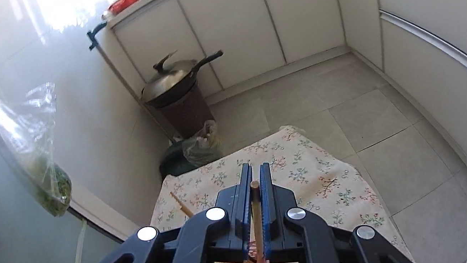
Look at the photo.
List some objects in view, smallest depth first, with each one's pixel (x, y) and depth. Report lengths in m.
1. black wok with lid: [170, 83]; 0.907 m
2. clear plastic bag: [204, 148]; 0.935 m

